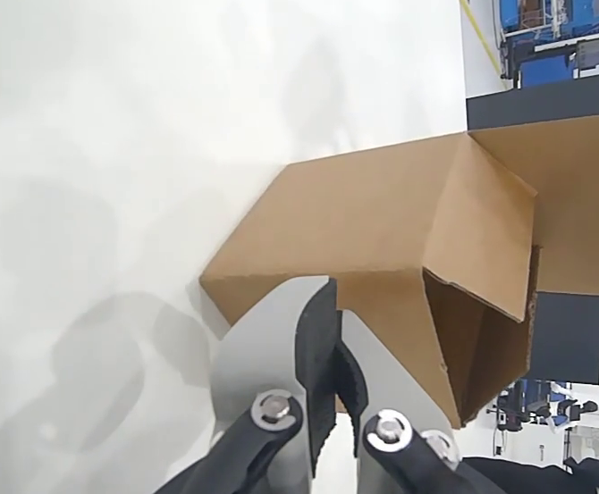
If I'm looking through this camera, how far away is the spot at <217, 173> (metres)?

approximately 0.175 m

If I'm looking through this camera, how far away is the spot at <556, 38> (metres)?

approximately 5.686 m

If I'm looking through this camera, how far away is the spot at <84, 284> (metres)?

approximately 0.123 m

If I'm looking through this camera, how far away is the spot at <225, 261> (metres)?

approximately 0.163 m

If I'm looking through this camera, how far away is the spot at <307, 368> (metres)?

approximately 0.103 m

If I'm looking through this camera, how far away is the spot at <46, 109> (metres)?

approximately 0.121 m

